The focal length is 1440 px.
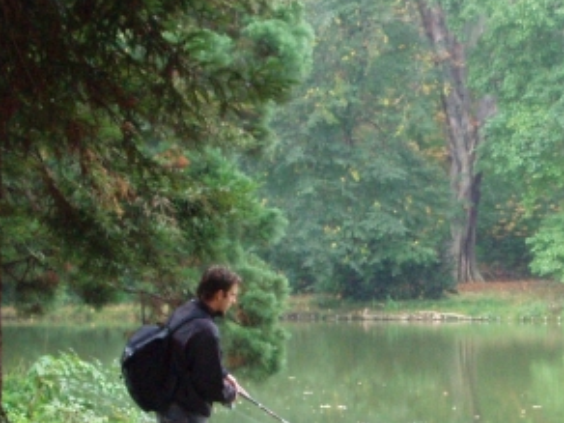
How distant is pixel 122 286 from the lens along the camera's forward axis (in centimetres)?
991

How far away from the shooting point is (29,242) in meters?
9.71

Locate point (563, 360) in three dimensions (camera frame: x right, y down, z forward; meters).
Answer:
(4.99, 2.64, 25.27)

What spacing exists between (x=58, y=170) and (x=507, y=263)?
36.7 meters

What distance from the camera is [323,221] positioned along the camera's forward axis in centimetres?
3914

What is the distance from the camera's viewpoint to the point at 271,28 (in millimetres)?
11286

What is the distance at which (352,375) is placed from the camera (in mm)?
23203

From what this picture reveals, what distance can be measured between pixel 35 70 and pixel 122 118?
566mm

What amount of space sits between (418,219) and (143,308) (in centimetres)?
2943

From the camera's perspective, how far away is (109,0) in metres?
5.53

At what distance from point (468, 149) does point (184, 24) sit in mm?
36336

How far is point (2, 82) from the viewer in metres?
5.88

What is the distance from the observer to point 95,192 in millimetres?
7655

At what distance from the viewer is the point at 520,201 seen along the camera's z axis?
4322cm

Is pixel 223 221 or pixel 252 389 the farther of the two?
pixel 252 389

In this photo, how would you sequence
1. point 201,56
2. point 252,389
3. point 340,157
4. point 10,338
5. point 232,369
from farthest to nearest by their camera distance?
point 340,157, point 10,338, point 252,389, point 232,369, point 201,56

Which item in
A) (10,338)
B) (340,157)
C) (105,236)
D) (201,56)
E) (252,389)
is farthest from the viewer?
(340,157)

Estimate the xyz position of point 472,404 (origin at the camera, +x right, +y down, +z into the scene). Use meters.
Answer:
(2.55, 2.60, 19.18)

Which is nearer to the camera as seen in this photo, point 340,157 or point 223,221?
point 223,221

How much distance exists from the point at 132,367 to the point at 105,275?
132cm

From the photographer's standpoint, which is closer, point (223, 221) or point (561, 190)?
point (223, 221)

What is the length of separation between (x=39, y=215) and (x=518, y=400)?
38.9 ft

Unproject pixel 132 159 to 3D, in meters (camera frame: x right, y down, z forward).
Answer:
(-0.67, -0.23, 6.61)
